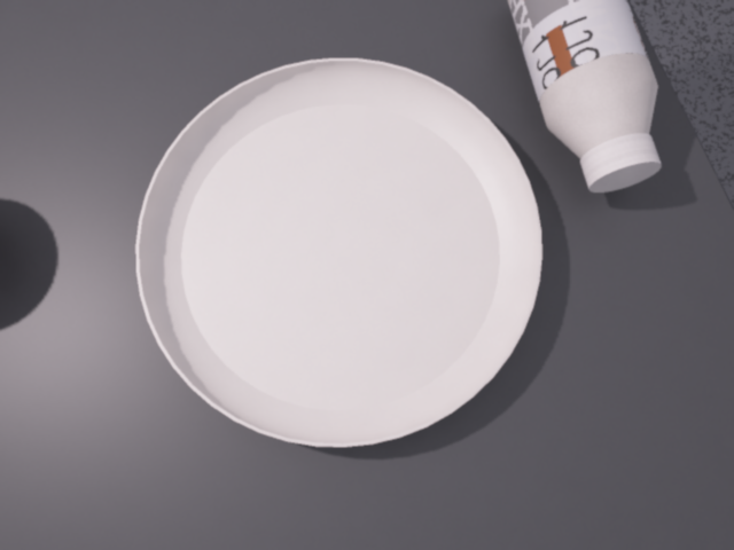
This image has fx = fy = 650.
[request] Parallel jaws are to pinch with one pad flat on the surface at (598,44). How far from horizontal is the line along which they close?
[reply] 80°
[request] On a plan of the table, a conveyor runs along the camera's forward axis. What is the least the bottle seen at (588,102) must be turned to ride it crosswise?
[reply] 78°
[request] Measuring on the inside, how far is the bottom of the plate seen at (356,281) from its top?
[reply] 16 mm
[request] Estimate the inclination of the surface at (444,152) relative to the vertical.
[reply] 90°
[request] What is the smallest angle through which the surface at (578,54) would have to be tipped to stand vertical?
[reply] 60°
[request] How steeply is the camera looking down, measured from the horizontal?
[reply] 76°
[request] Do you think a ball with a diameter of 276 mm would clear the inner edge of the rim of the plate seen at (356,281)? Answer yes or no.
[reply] No
